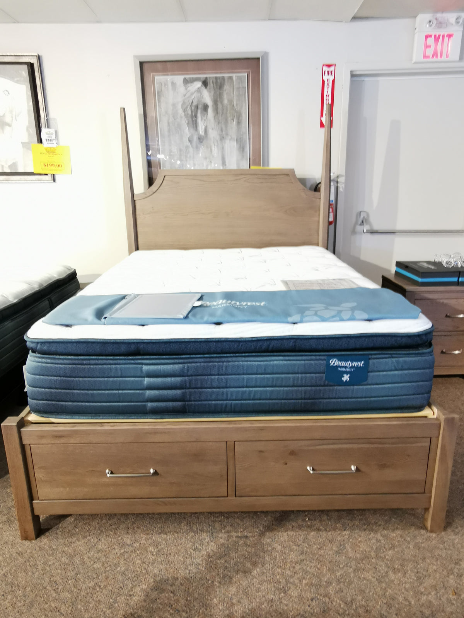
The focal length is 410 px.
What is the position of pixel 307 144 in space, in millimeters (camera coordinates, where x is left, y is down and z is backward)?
(-502, -1093, -2736)

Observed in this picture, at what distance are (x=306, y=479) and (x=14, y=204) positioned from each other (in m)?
2.62

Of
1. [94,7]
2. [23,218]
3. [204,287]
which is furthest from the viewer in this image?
[23,218]

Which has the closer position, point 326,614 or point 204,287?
point 326,614

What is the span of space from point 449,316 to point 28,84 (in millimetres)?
2905

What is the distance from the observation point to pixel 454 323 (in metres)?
2.22

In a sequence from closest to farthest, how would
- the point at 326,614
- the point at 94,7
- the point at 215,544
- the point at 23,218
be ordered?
the point at 326,614
the point at 215,544
the point at 94,7
the point at 23,218

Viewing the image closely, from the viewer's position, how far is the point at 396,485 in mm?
1241

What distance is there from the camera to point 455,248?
115 inches

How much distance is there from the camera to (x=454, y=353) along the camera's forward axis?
2273 mm

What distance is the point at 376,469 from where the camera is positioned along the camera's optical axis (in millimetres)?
1229

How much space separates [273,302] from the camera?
4.45ft

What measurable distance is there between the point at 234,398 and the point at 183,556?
489 mm

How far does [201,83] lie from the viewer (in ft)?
8.64

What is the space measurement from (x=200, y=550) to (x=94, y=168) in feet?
7.92

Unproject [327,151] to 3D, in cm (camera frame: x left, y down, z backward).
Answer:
(-59, -97, -254)

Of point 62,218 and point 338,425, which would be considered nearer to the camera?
point 338,425

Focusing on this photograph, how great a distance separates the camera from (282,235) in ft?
8.86

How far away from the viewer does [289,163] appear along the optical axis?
9.07 feet

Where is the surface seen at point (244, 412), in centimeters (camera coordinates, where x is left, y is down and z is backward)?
(-4, 31, -122)

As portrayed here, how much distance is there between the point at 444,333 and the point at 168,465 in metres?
1.72

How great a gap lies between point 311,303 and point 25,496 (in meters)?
1.05
